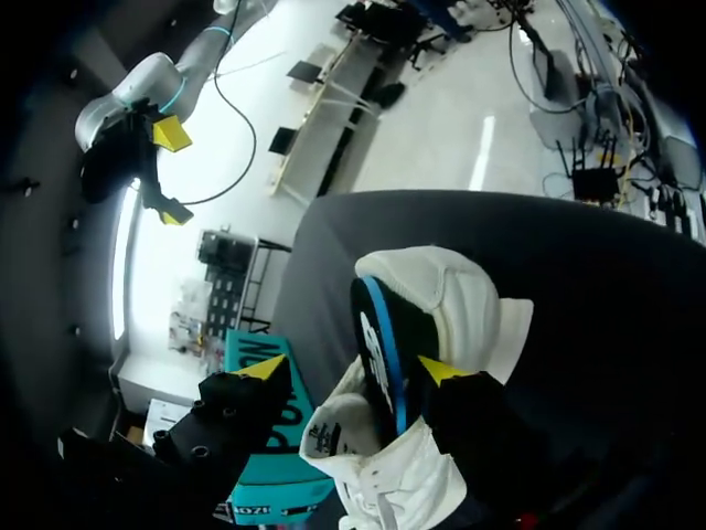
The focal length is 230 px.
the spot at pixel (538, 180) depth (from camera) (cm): 66
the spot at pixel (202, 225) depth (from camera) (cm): 235
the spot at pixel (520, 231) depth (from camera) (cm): 16
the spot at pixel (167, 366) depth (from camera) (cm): 250
